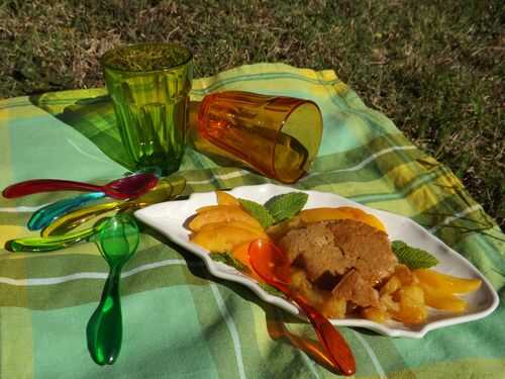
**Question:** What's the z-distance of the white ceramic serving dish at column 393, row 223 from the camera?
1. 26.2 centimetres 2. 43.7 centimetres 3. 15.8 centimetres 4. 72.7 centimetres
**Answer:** 4

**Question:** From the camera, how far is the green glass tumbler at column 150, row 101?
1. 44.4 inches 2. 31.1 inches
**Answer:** 2

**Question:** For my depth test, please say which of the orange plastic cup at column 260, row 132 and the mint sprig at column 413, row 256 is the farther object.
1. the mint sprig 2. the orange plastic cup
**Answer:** 2

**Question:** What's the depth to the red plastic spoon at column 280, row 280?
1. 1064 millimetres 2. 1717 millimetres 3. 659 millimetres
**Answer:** 3

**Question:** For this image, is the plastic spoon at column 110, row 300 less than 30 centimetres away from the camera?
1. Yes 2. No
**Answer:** 2

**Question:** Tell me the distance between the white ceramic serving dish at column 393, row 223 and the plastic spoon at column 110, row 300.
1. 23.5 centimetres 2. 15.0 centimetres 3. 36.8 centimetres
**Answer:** 1

